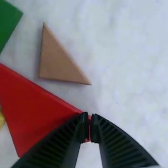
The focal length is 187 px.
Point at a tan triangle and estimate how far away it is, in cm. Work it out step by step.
Position in the image: (57, 61)
Edges: (38, 76), (68, 53)
Size in the image = √((68 - 38)² + (76 - 53)²) = 38 px
True size ≈ 2.4 cm
Distance from the camera = focal length · true size / size in the image = 187 · 2.4 / 38 = 11.8 cm
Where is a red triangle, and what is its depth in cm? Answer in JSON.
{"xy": [31, 105], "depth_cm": 12.2}
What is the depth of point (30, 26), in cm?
12.3
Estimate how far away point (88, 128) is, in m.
0.124
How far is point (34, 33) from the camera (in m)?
0.124
